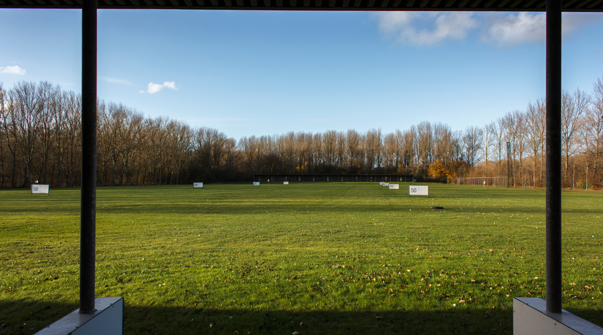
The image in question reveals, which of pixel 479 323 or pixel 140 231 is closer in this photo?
pixel 479 323

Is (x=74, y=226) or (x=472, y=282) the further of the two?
(x=74, y=226)

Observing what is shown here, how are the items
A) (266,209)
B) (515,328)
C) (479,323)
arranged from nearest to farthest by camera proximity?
(515,328) → (479,323) → (266,209)

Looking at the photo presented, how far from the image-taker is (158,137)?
72500mm

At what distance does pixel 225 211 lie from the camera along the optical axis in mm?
15445

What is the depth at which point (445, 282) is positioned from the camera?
16.7 ft

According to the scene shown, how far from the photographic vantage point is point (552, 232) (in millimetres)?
2227

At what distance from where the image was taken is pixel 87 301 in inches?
85.3

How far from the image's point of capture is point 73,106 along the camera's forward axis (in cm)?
5397

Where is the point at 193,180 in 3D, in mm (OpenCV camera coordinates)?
(-26113, 3189, 75375)

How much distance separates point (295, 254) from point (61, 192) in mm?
38317

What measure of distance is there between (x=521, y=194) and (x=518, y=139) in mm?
35321

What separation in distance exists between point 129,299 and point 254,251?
310cm

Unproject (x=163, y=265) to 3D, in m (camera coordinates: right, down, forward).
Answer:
(-2.71, 1.92, 6.11)

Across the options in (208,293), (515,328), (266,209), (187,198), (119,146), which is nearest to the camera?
(515,328)

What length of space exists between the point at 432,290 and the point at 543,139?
59244mm

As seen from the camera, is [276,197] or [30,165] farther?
[30,165]

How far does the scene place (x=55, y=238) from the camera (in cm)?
873

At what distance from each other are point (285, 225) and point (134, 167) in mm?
66458

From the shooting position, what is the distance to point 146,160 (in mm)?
68438

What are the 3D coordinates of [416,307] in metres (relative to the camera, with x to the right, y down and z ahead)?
(1.56, 1.89, 4.20)

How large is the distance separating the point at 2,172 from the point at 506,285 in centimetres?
6357

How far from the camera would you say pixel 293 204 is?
65.3 ft
